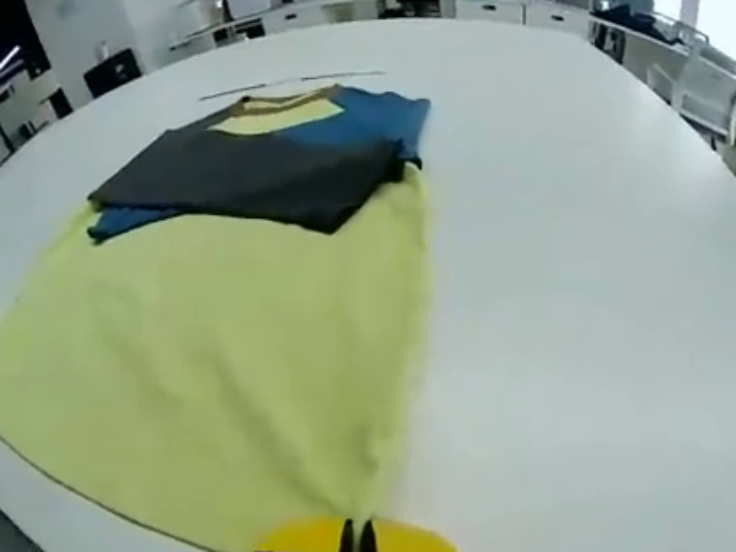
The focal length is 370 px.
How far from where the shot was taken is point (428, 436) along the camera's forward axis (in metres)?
0.131

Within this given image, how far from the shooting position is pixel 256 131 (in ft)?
1.124

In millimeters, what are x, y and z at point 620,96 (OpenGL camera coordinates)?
(355, 276, -397)

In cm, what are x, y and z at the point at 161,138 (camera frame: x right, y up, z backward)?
(-25.7, 18.9, -40.4)

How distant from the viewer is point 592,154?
0.270 meters

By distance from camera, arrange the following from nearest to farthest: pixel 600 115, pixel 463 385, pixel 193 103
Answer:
pixel 463 385, pixel 600 115, pixel 193 103

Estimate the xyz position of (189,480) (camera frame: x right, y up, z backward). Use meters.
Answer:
(-0.075, -0.083, -0.126)

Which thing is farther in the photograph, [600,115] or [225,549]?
[600,115]

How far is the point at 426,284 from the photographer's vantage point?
18.3 cm

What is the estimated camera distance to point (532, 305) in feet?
0.553

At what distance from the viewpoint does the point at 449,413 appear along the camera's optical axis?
137 mm

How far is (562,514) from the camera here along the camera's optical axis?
4.05 inches

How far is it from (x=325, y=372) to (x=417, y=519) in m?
0.073

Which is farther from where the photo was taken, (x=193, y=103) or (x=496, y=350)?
(x=193, y=103)

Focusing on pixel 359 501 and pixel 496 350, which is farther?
pixel 496 350

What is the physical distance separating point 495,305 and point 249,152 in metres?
0.249

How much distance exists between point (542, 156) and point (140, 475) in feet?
1.106

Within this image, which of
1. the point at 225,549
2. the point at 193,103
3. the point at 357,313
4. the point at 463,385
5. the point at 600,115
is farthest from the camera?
the point at 193,103

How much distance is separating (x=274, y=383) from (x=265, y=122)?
11.75 inches

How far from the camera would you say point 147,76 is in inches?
37.85

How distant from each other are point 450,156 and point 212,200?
182 mm

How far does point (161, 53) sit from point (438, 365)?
3086 mm

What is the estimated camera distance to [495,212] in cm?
21.9
